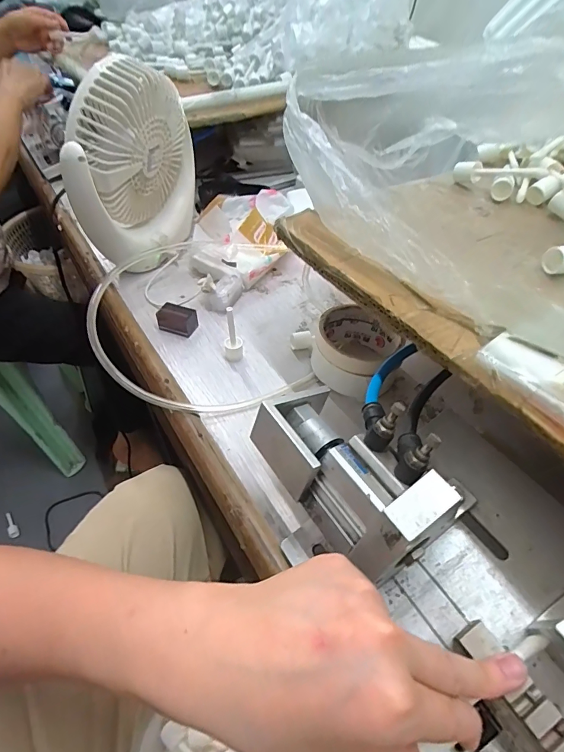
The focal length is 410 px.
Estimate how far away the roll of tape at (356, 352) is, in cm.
40.9
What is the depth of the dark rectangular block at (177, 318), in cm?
46.0
